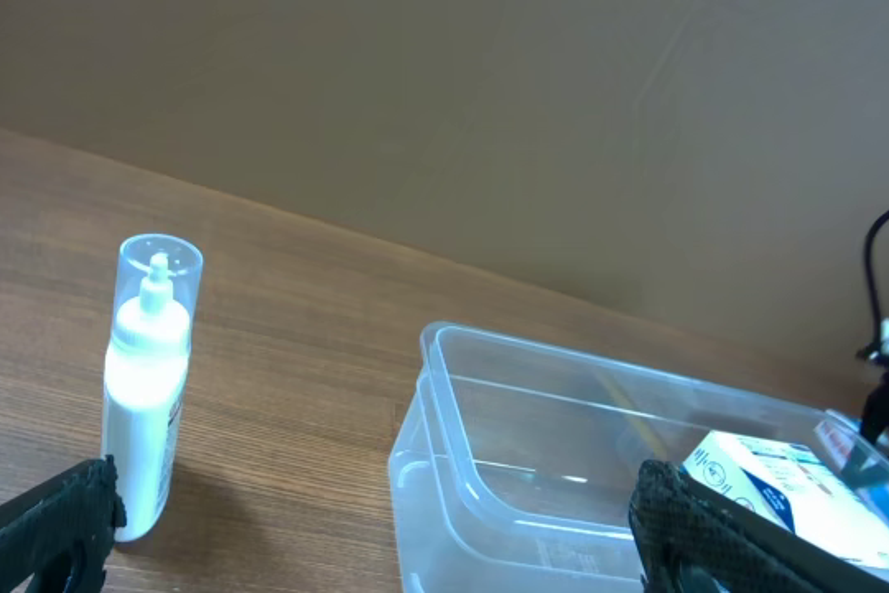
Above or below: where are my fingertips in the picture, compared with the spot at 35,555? Above.
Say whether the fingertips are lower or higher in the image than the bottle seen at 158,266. Lower.
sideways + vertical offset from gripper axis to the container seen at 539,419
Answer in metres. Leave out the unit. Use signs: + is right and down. [0.104, 0.149]
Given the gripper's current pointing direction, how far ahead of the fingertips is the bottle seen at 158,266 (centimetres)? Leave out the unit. 11.4
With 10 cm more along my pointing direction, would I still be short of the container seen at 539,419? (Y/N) Y.
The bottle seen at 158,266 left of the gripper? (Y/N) Y.
